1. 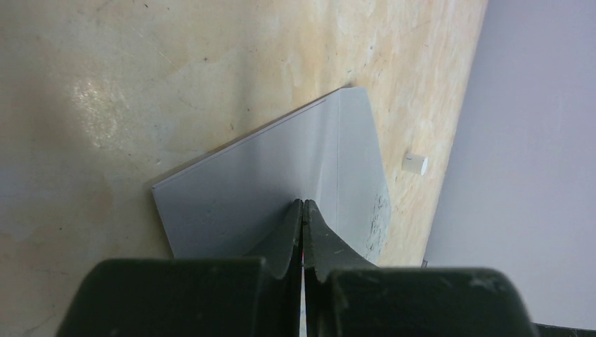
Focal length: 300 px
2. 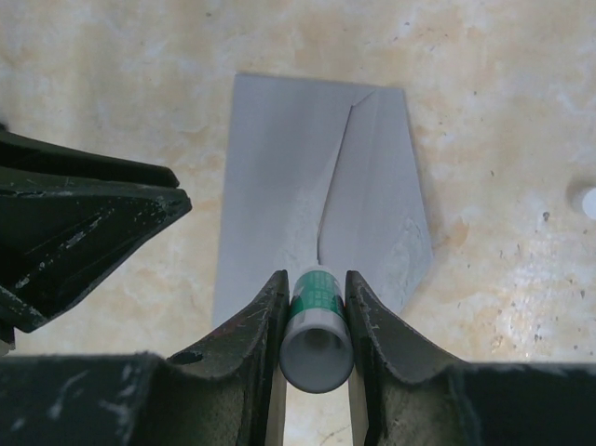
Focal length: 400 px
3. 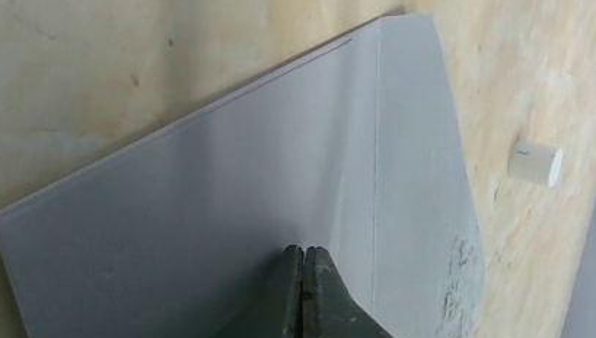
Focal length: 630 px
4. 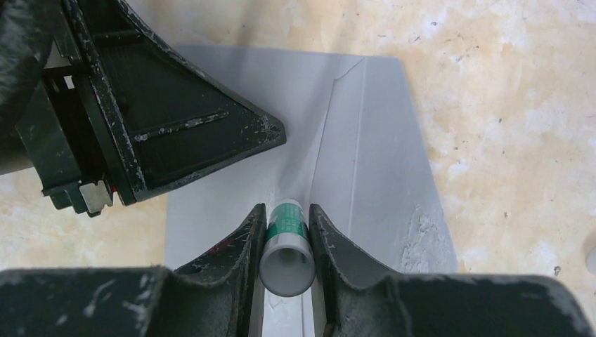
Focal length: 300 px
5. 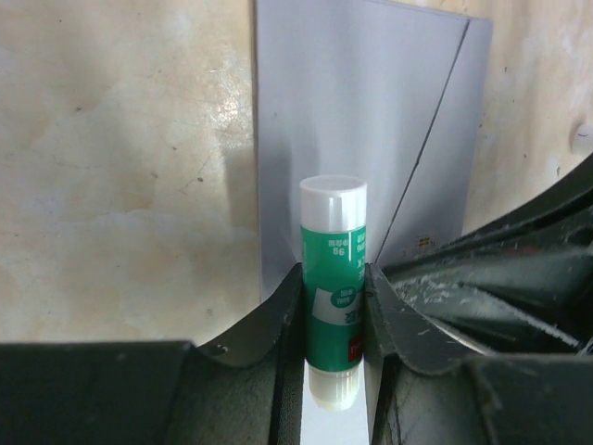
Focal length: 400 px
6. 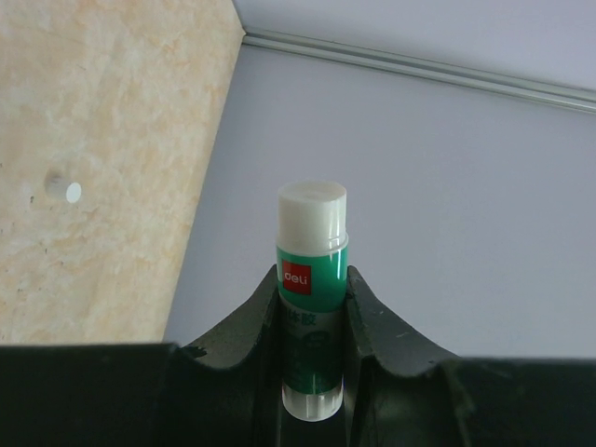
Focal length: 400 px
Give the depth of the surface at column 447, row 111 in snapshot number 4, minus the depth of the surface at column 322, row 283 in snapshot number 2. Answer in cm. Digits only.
3.4
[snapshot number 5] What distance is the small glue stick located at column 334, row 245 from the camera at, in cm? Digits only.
11.1
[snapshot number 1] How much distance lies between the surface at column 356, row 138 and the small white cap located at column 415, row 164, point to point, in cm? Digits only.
14.2
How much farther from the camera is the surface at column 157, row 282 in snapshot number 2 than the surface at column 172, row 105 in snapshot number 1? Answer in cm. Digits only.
27.4
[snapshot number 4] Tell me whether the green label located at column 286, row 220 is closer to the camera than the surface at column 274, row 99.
Yes
